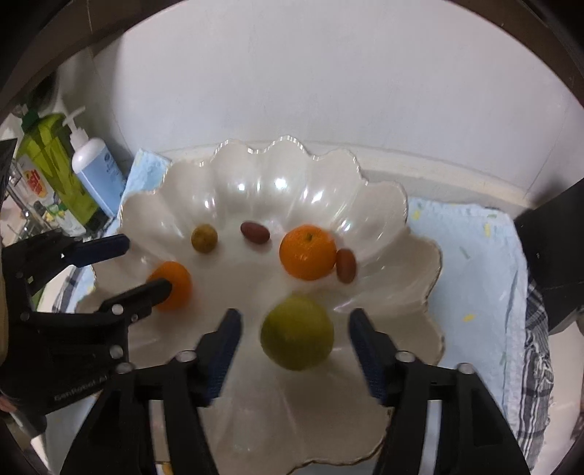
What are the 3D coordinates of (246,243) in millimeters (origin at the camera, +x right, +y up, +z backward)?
(-47, 7, -215)

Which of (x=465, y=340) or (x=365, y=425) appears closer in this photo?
(x=365, y=425)

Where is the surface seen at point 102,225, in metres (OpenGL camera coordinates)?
(-0.309, 0.042, -0.260)

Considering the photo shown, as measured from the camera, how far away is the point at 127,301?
100 millimetres

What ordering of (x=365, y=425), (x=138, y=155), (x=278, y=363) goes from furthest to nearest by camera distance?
(x=138, y=155) → (x=278, y=363) → (x=365, y=425)

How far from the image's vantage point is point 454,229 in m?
0.207

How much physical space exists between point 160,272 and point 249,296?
79mm

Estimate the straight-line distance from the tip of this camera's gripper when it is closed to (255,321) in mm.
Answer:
61

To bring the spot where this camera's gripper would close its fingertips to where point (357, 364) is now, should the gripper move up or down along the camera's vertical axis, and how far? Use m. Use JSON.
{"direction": "down", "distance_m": 0.038}

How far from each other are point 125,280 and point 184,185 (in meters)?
0.116

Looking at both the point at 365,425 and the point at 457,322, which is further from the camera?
the point at 457,322

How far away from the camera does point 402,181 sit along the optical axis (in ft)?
0.740

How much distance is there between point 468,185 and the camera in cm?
20.7

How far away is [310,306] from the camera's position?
0.430 ft

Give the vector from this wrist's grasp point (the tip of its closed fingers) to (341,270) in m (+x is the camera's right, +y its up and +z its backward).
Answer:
(0.036, 0.021, -0.050)

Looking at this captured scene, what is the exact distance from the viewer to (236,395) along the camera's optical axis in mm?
137

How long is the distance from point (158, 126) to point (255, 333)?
10.49 inches

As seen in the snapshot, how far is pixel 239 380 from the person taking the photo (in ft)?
0.482

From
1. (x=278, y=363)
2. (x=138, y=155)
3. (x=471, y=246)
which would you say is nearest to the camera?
(x=278, y=363)

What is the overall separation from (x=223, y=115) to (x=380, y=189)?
17.9 centimetres

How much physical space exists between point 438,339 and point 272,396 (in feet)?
0.377

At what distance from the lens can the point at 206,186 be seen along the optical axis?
0.223 m

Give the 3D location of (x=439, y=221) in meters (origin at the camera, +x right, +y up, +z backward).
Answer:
(0.164, 0.034, -0.216)

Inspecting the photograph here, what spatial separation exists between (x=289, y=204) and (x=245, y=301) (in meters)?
0.104

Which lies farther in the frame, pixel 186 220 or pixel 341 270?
pixel 186 220

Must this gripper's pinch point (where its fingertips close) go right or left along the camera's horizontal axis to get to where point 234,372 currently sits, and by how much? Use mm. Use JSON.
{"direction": "left", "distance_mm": 48}

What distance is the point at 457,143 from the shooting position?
0.179m
